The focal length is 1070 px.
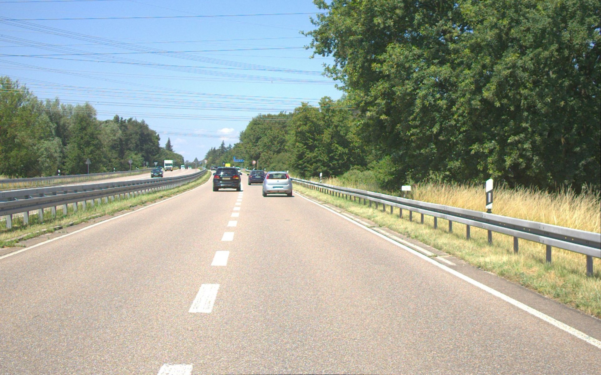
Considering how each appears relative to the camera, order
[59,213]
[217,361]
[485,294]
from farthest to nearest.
1. [59,213]
2. [485,294]
3. [217,361]

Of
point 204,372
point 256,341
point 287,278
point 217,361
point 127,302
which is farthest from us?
point 287,278

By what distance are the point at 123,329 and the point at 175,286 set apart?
3.85 metres

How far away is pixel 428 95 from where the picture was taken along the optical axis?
40.1 metres

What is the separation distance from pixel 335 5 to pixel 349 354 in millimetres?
45466

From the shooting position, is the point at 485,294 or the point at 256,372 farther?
the point at 485,294

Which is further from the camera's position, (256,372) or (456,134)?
(456,134)

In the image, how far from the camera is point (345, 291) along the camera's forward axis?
13819mm

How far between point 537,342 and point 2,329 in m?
4.99

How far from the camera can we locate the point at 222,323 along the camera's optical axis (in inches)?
421

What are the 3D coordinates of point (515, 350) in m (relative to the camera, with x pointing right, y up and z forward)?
(1.86, -1.43, 9.20)

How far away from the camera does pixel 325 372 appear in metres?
8.18

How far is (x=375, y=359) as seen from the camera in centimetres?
872

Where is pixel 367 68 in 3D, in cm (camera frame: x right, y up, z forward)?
(298, 493, 4625)

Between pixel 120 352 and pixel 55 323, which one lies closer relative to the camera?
pixel 120 352

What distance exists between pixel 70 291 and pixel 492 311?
5333 millimetres

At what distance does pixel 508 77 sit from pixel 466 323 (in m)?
27.0

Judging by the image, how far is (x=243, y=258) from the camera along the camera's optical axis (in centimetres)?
1873

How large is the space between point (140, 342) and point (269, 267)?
765 cm

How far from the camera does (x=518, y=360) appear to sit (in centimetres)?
877

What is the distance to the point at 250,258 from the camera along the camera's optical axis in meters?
18.7

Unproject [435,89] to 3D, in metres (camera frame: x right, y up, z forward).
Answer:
(5.16, 3.55, 40.46)

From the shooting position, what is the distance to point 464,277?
1568 centimetres
